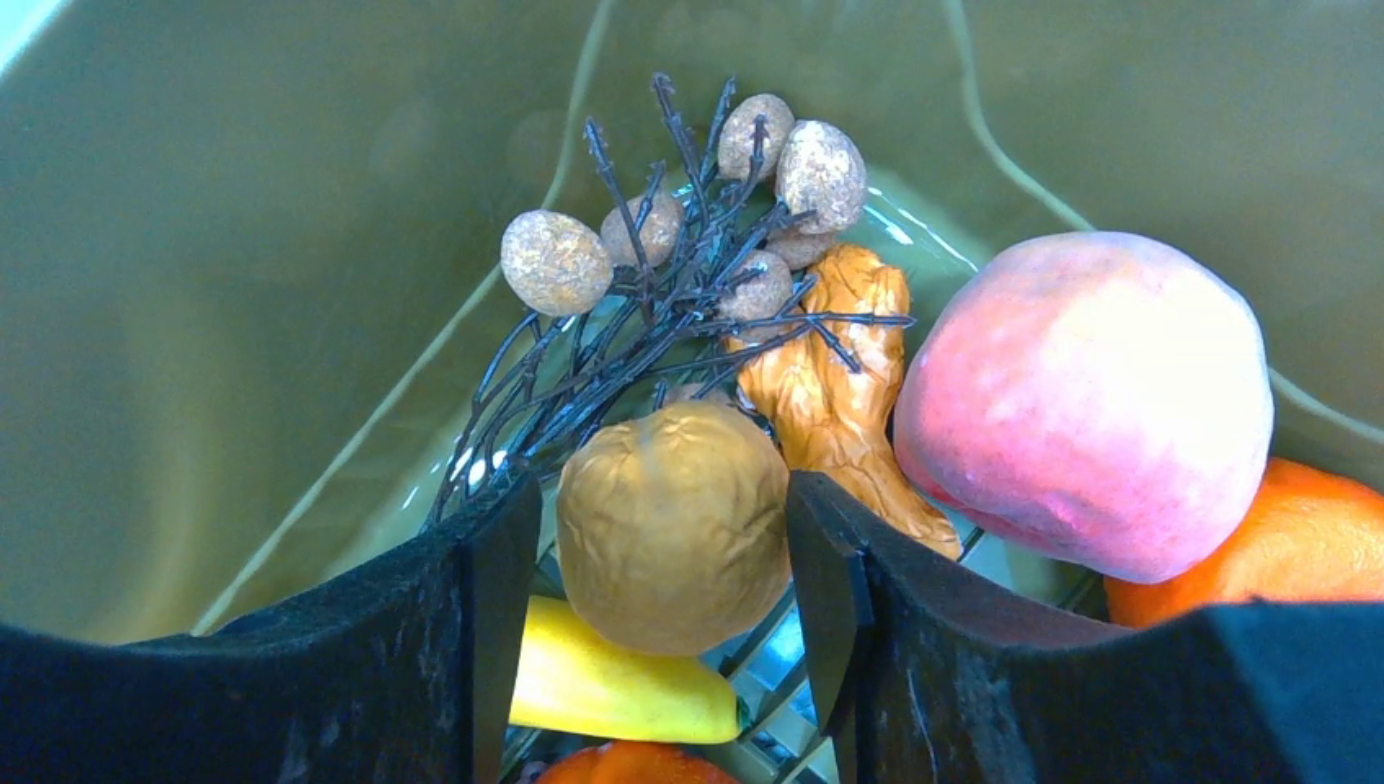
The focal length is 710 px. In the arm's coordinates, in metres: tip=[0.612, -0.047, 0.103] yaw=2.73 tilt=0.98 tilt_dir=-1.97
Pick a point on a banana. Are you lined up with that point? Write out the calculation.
Banana: at (598, 690)
Going straight down, the gripper lands at: (664, 483)
Error right in the image: about -0.017 m
Error up in the image: about -0.049 m
Image right, in the arm's axes = (cos(yaw), sin(yaw)) = (cos(2.73), sin(2.73)) = (-0.916, 0.400)
Image up, in the arm's axes = (-sin(yaw), cos(yaw)) = (-0.400, -0.916)
Move = error right * image right + error up * image up = -0.017 * (-0.916, 0.400) + (-0.049) * (-0.400, -0.916) = (0.035, 0.038) m
Target = tip + move = (0.612, -0.047) + (0.035, 0.038) = (0.647, -0.009) m
Length of the move = sqrt(0.035^2 + 0.038^2) = 0.052 m
Lined up (within 0.02 m)? 0.052 >= 0.02, so no
